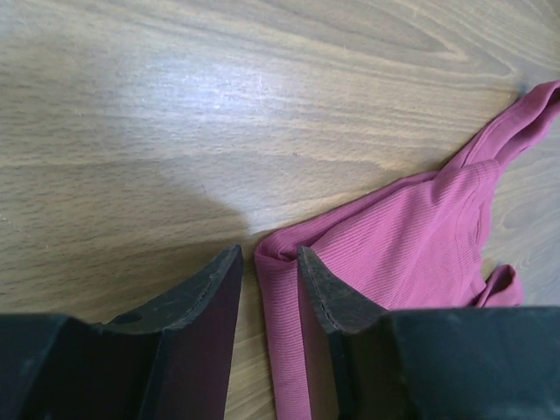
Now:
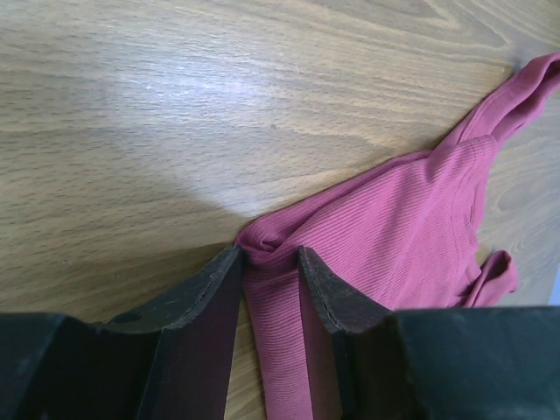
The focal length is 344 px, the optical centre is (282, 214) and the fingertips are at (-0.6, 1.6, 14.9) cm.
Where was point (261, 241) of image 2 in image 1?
[278, 252]
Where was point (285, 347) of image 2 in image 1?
[297, 354]
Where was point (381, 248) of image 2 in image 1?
[387, 264]
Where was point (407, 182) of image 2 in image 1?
[414, 203]
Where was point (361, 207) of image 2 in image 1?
[372, 227]
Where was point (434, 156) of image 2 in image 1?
[440, 178]
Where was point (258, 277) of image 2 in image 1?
[273, 286]
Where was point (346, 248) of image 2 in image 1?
[356, 264]
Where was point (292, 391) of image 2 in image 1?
[301, 395]
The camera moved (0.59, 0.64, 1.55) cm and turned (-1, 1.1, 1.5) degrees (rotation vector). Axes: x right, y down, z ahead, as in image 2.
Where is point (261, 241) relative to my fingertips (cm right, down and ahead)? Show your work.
Match in image 1: (278, 252)
Lens distortion: too large to triangulate
Estimated depth ≈ 15.2 cm
Right of the camera = (x − centre x) × depth ÷ focal length = (261 − 282) × 15.2 ÷ 344 = -0.9 cm
Down from the camera = (y − centre y) × depth ÷ focal length = (241 − 214) × 15.2 ÷ 344 = 1.2 cm
Offset = (right, down, depth) − fingertips = (-0.9, 1.2, 15.2) − (-0.6, 1.6, 14.9) = (-0.3, -0.4, 0.3) cm
Between the fingers? maybe
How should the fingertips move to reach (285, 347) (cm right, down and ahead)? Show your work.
Match in image 1: (297, 354)
Lens distortion: small
With the camera's turn undone = (297, 354) rotated by (1, -1.1, -1.5) degrees = (294, 347)
Shift in x = 294 − 285 = 9 px, too small to triangulate
Estimated depth ≈ 16.4 cm
Right of the camera = (x − centre x) × depth ÷ focal length = (285 − 282) × 16.4 ÷ 344 = 0.1 cm
Down from the camera = (y − centre y) × depth ÷ focal length = (347 − 214) × 16.4 ÷ 344 = 6.3 cm
Offset = (right, down, depth) − fingertips = (0.1, 6.3, 16.4) − (-0.6, 1.6, 14.9) = (0.7, 4.7, 1.5) cm
Between the fingers? no
